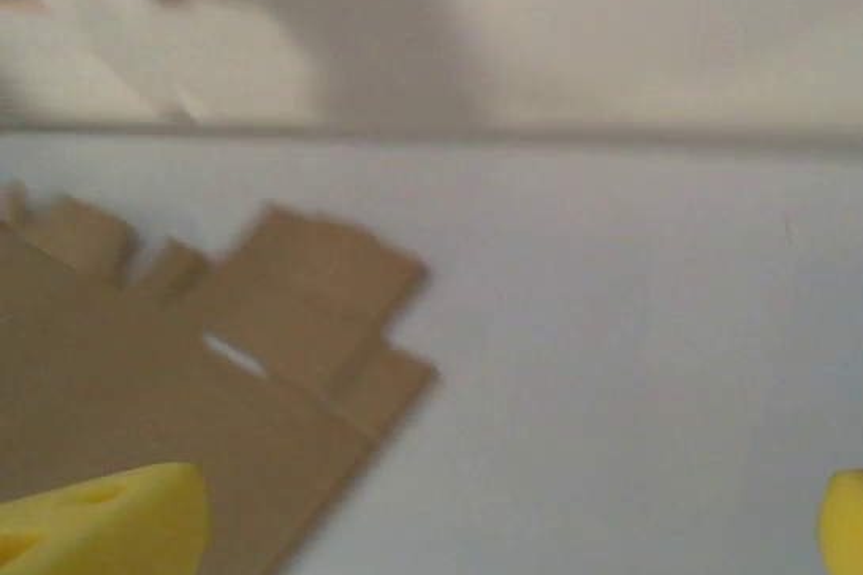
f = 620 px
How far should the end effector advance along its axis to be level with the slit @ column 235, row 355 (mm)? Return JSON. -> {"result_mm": 239}
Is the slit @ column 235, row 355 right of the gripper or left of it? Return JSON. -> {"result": "left"}
